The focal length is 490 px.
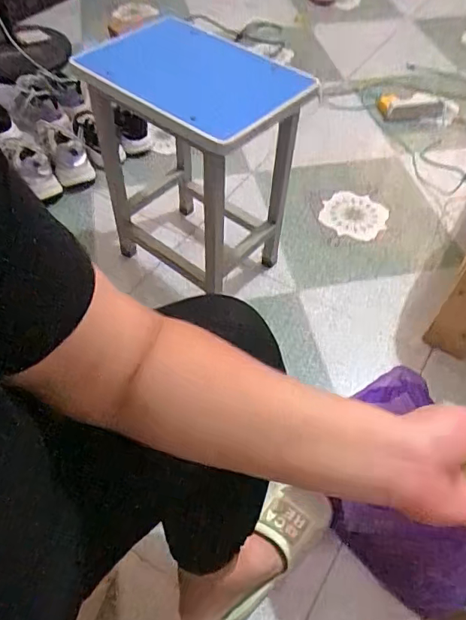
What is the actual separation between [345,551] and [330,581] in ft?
0.16

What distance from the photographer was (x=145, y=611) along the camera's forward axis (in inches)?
27.68

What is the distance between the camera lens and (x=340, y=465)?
0.32 metres

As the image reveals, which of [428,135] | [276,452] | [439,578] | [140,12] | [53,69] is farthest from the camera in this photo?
[140,12]

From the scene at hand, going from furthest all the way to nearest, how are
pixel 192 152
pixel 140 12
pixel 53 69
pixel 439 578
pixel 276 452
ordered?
pixel 140 12
pixel 53 69
pixel 192 152
pixel 439 578
pixel 276 452

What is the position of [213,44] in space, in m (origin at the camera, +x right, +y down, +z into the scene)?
(-0.045, -0.628, 1.148)

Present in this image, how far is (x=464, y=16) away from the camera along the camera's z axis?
84.20 inches

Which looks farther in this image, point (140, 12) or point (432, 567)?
point (140, 12)

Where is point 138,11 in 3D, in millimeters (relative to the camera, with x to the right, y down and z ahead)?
(-403, -1276, 2072)

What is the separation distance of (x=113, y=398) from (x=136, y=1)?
7.464 feet

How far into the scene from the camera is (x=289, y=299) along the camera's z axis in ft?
3.50

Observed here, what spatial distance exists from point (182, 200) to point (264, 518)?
0.77 m

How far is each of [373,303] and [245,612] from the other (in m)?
0.63

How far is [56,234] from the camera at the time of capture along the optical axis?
0.31 metres

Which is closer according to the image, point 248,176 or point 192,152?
point 192,152

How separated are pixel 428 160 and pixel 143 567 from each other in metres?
1.21

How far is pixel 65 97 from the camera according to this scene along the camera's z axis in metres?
1.43

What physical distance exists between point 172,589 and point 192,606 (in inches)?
5.05

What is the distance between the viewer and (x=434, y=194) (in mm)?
1273

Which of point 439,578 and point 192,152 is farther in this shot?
point 192,152

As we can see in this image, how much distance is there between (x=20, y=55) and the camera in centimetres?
165.8

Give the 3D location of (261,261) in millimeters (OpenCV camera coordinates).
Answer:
(64, -110, 1102)

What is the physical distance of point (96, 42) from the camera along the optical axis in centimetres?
188.1
